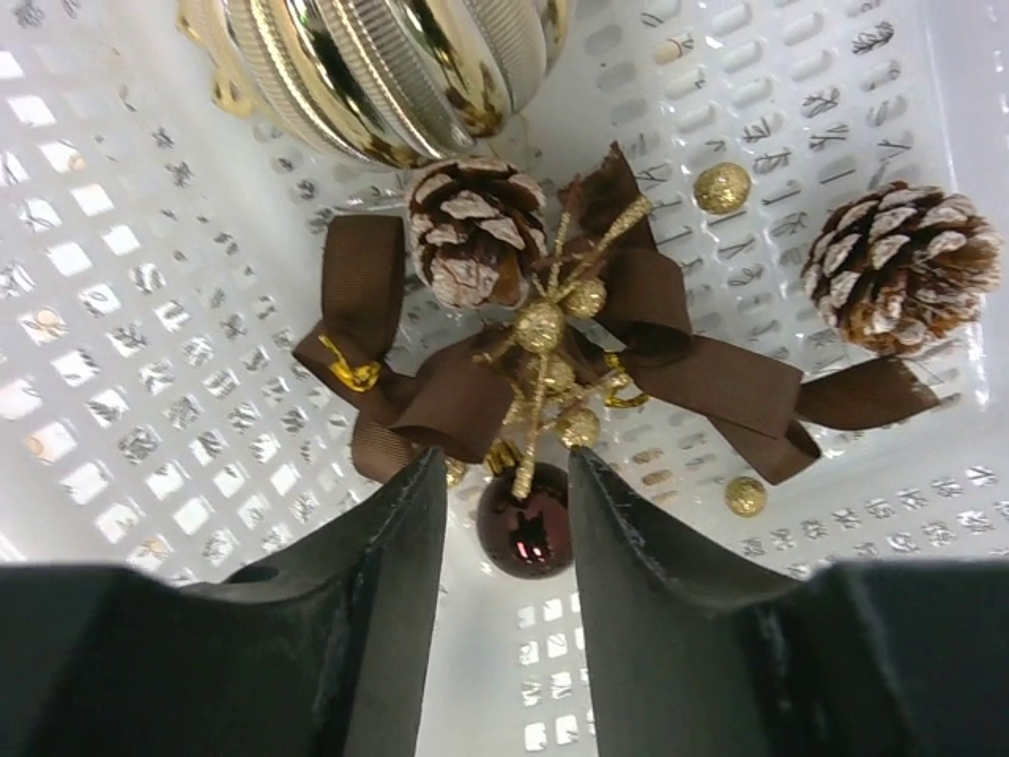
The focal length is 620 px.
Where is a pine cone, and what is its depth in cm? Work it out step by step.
Position in the image: (902, 267)
Edge pixels: (866, 196), (943, 337)
Apparent size = sqrt((943 - 866)^2 + (337 - 196)^2) = 161 px
Physical size: about 4.0 cm
Distance = focal length * physical size / apparent size = 620 * 4.0 / 161 = 15.4 cm
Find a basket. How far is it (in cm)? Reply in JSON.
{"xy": [169, 445], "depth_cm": 14.4}
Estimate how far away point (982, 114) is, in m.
0.158
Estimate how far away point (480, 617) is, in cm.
22.3
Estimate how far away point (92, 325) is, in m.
0.135
